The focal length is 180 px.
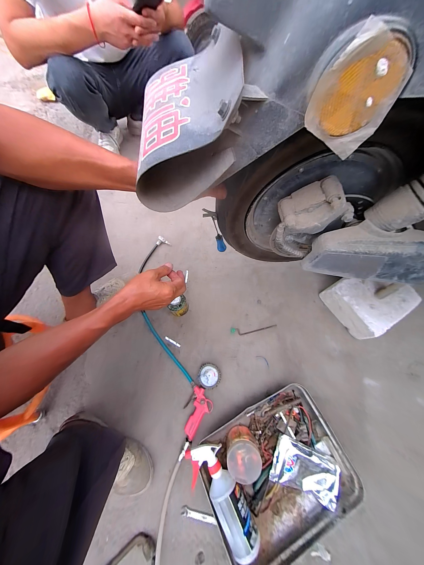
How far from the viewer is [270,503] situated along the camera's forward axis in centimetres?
47.8

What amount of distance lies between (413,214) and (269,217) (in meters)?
0.202

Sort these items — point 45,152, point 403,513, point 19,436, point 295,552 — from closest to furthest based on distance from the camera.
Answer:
1. point 45,152
2. point 295,552
3. point 403,513
4. point 19,436

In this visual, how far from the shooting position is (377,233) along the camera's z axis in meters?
0.260

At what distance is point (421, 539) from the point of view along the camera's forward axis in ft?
1.371

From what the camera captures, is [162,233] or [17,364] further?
[162,233]

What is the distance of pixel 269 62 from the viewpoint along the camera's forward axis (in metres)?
0.153

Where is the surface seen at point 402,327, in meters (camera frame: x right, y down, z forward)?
(0.681, 0.160, 0.644)

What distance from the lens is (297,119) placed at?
0.534 ft

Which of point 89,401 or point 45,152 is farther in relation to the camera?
point 89,401

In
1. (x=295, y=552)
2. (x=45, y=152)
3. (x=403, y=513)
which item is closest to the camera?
(x=45, y=152)

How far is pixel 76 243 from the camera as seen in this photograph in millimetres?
427

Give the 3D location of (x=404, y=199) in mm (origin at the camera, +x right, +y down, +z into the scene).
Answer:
(251, -109, 235)

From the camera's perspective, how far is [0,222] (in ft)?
0.994

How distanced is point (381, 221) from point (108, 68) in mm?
1177

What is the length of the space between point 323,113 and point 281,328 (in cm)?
61.2

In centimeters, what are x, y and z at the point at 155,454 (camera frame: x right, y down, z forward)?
(-15.7, 48.0, 50.2)

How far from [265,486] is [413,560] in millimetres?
333

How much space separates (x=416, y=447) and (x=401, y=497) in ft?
0.447

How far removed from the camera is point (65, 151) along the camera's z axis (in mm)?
262

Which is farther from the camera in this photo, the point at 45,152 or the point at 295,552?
the point at 295,552

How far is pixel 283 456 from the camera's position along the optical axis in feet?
1.546

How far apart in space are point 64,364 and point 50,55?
0.881 meters
